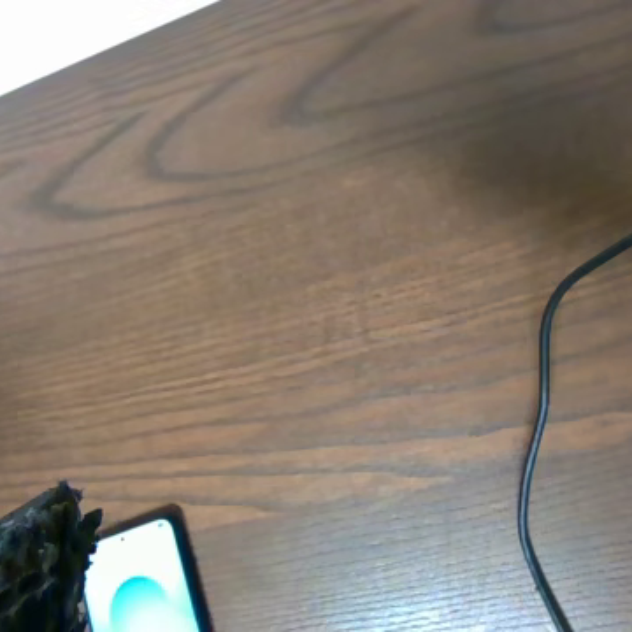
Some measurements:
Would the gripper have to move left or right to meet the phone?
left
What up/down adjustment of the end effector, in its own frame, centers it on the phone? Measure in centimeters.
22.2 cm down
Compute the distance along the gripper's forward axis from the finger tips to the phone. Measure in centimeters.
~16.3 cm
